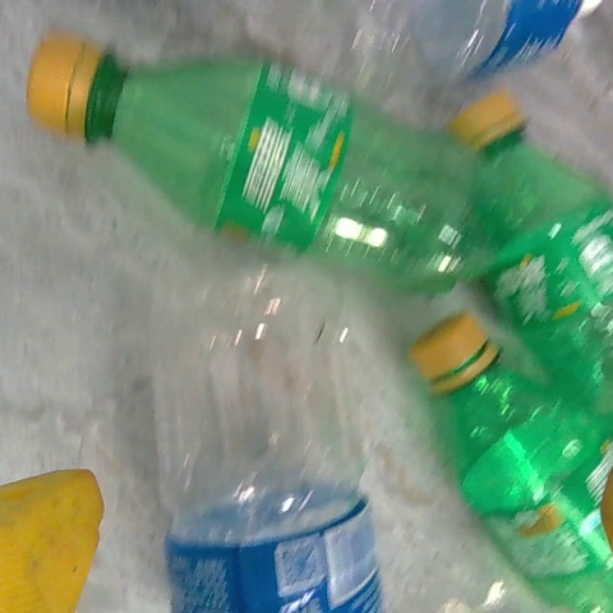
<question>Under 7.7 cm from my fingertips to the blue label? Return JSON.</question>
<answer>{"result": true}</answer>
